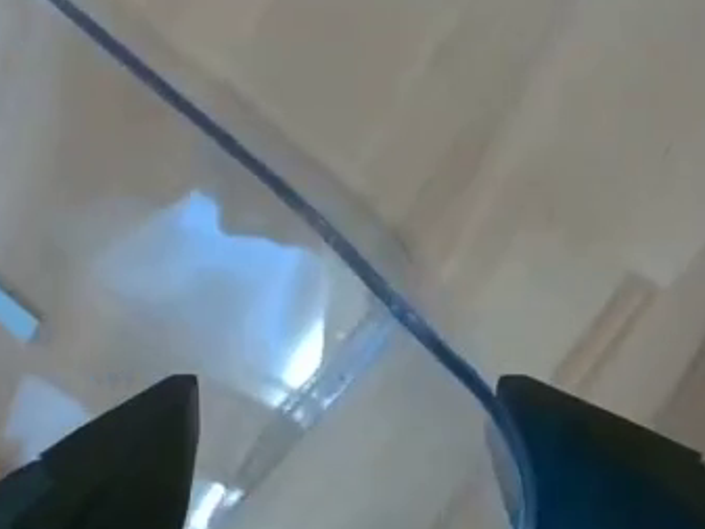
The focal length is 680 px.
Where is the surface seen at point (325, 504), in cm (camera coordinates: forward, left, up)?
(21.5, 0.9, -7.7)

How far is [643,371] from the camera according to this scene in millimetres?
199

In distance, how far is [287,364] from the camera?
8.01 inches

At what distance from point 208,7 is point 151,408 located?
0.419 feet

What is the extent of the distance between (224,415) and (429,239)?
84 millimetres

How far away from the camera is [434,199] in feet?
0.622

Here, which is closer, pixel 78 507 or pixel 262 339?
pixel 78 507

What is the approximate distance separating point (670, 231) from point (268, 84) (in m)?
0.115

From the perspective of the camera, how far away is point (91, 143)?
19.0cm

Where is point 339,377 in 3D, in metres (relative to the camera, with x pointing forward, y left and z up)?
(0.204, 0.004, -0.034)

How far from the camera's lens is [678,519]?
0.066m

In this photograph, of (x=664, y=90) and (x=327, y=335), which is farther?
(x=327, y=335)

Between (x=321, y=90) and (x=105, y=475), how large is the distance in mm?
136

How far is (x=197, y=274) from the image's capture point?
198 millimetres

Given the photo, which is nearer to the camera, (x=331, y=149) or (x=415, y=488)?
(x=331, y=149)

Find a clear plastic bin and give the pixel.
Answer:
[312, 325]

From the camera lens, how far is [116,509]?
0.223 ft

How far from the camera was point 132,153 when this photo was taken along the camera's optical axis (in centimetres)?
19.0
